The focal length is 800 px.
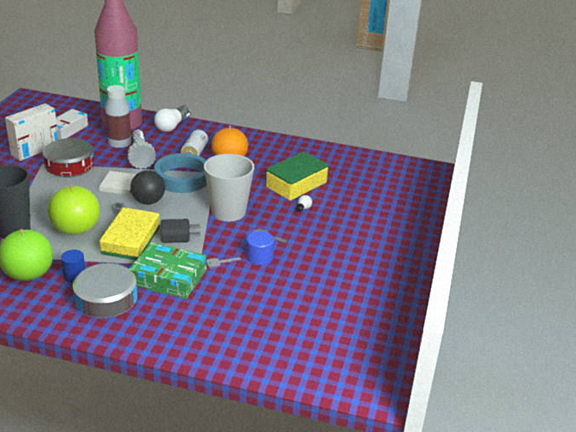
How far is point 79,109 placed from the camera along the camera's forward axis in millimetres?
1596

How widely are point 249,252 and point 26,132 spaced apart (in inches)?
19.42

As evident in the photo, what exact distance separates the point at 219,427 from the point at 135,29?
2.789 feet

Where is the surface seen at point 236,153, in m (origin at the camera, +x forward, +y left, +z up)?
(1.419, 0.092, 0.112)

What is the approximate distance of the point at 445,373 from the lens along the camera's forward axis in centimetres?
189.8

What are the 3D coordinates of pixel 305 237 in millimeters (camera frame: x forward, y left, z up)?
(1272, -28, -33)

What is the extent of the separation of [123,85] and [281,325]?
623 mm

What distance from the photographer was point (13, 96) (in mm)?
1628

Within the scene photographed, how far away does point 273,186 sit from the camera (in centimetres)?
137.3

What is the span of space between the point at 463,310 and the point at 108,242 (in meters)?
1.177

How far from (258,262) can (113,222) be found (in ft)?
0.765

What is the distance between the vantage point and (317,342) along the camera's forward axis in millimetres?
1072

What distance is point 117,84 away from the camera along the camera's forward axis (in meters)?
1.478

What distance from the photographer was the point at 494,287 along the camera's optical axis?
7.153 feet

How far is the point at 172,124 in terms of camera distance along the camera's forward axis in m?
1.517

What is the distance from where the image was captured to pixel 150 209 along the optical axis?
1313 millimetres

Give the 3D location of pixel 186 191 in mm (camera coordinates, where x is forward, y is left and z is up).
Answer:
(1359, 172, 41)
